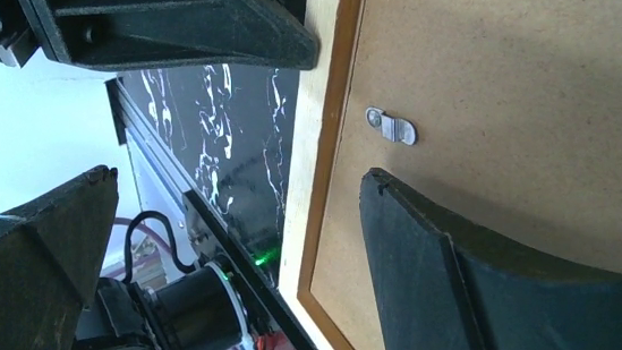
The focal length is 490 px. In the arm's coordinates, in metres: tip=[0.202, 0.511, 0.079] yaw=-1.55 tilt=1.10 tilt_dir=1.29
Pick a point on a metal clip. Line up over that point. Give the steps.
Metal clip: pixel (398, 128)
Spot straight below the gripper: (353, 134)
Gap right in the image: about 0.018 m
Gap up in the image: about 0.015 m
Image right, in the arm's axes = (cos(yaw), sin(yaw)) = (cos(-1.55), sin(-1.55)) = (0.021, -1.000)
Image up, in the arm's axes = (-sin(yaw), cos(yaw)) = (1.000, 0.021)
Move = gap right * image right + gap up * image up = 0.018 * (0.021, -1.000) + 0.015 * (1.000, 0.021) = (0.015, -0.018) m
Goal = tip + move = (0.202, 0.511) + (0.015, -0.018) = (0.217, 0.493) m
Distance to move = sqrt(0.015^2 + (-0.018)^2) = 0.023 m
Lined up already (within 0.02 m)? 0.023 >= 0.02, so no
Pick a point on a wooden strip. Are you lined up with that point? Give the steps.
Wooden strip: pixel (331, 9)
Spot straight below the gripper: (353, 134)
Gap right in the image: about -0.007 m
Gap up in the image: about 0.044 m
Image right, in the arm's axes = (cos(yaw), sin(yaw)) = (cos(-1.55), sin(-1.55)) = (0.021, -1.000)
Image up, in the arm's axes = (-sin(yaw), cos(yaw)) = (1.000, 0.021)
Move = gap right * image right + gap up * image up = -0.007 * (0.021, -1.000) + 0.044 * (1.000, 0.021) = (0.044, 0.008) m
Goal = tip + move = (0.202, 0.511) + (0.044, 0.008) = (0.246, 0.519) m
Distance to move = sqrt(0.044^2 + 0.008^2) = 0.045 m
Lined up (within 0.02 m)? 0.045 >= 0.02, so no
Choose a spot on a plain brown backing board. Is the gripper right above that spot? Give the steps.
Plain brown backing board: pixel (547, 47)
Spot straight below the gripper: (353, 134)
Gap right in the image: about 0.051 m
Gap up in the image: about 0.055 m
Image right, in the arm's axes = (cos(yaw), sin(yaw)) = (cos(-1.55), sin(-1.55)) = (0.021, -1.000)
Image up, in the arm's axes = (-sin(yaw), cos(yaw)) = (1.000, 0.021)
Move = gap right * image right + gap up * image up = 0.051 * (0.021, -1.000) + 0.055 * (1.000, 0.021) = (0.056, -0.050) m
Goal = tip + move = (0.202, 0.511) + (0.056, -0.050) = (0.258, 0.461) m
Distance to move = sqrt(0.056^2 + (-0.050)^2) = 0.075 m
Lined up (within 0.02 m)? 0.075 >= 0.02, so no
